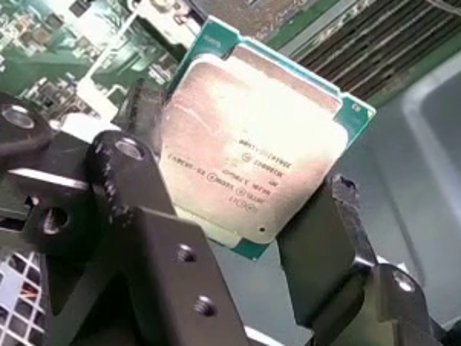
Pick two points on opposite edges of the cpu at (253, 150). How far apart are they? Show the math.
Actual size: about 4.3 cm
Edges: (166, 100), (317, 187)
Apparent size = sqrt((317 - 166)^2 + (187 - 100)^2) = 174 px
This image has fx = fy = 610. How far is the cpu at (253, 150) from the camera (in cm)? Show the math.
Depth = focal length * actual size / apparent size = 610 * 4.3 / 174 = 15.1 cm
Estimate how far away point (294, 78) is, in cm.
13.9
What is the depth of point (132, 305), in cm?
8.4
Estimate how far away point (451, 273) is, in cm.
21.0
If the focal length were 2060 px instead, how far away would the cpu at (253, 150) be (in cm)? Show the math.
Depth = focal length * actual size / apparent size = 2060 * 4.3 / 174 = 50.9 cm
